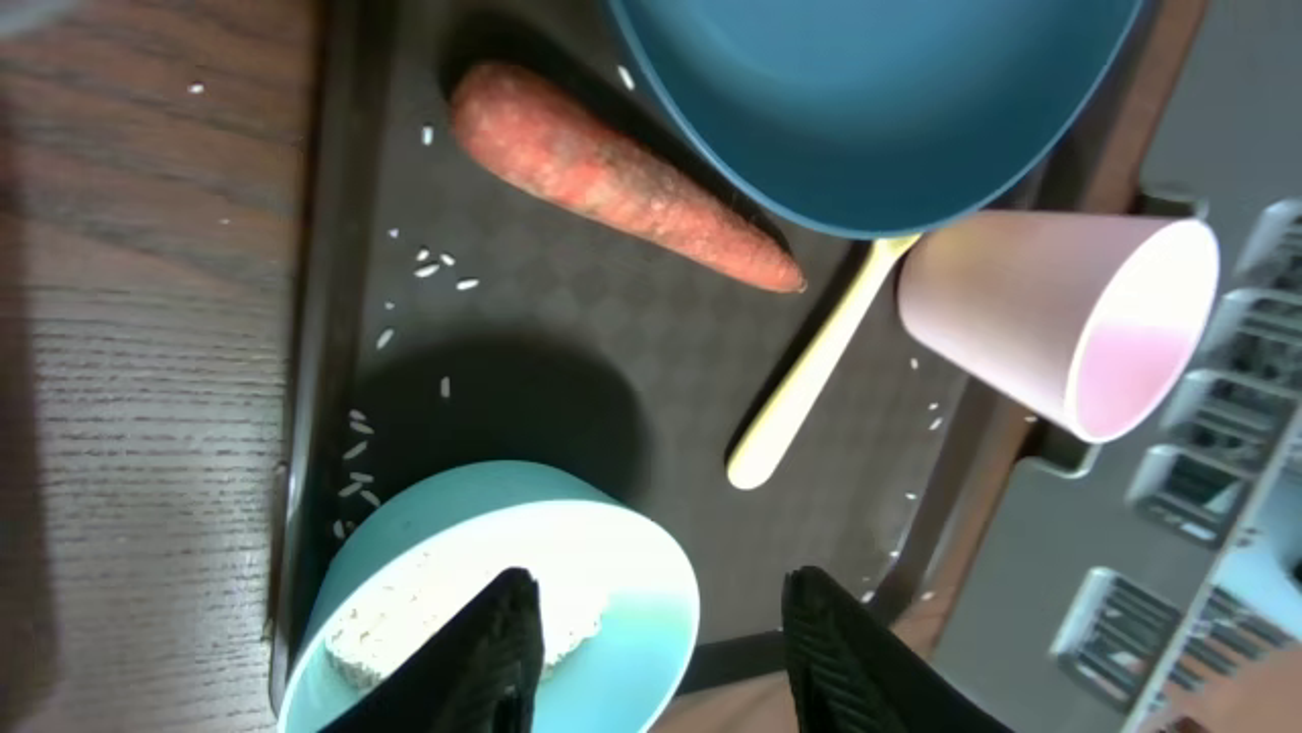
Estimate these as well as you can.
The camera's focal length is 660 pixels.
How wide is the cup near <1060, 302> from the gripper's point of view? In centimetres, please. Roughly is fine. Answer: 7 centimetres.
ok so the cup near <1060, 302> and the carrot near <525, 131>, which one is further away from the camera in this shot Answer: The cup.
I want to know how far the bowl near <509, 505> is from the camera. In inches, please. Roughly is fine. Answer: 7 inches.
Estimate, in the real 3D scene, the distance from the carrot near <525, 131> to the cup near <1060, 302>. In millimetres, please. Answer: 168 millimetres.
